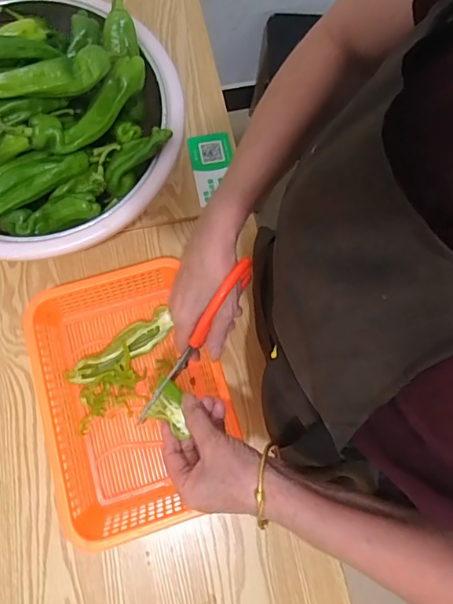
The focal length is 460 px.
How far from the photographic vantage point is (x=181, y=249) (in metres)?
0.616

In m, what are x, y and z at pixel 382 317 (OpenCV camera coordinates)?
(0.084, 0.007, 0.259)

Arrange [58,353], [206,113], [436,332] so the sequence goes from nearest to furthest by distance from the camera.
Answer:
[436,332] → [58,353] → [206,113]

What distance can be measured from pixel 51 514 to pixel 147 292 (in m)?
0.274

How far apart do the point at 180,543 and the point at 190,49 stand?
0.657 metres

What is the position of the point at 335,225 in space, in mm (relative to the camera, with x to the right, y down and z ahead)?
(62, -44, 262)

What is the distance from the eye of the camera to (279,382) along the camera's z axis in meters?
0.426

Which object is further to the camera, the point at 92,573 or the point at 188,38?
the point at 188,38

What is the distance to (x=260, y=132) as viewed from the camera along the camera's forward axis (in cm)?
38.8

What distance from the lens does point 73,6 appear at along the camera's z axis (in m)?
0.506

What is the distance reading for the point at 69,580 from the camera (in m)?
0.541

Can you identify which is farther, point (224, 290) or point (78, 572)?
point (78, 572)

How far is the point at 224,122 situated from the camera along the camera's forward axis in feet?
2.084

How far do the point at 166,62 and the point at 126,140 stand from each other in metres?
0.114

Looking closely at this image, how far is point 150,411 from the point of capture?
45.8cm

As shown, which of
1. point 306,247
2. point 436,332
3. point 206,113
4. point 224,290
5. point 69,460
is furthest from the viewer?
point 206,113

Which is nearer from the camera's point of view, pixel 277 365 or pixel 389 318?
pixel 389 318

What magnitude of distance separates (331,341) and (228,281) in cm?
13.7

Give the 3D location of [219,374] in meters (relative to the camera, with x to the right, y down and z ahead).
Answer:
(-0.009, 0.077, 0.524)

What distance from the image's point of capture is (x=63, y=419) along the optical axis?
0.524 metres

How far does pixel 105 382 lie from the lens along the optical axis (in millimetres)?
563

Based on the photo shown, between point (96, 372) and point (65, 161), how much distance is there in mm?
253

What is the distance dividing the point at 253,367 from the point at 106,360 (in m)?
0.184
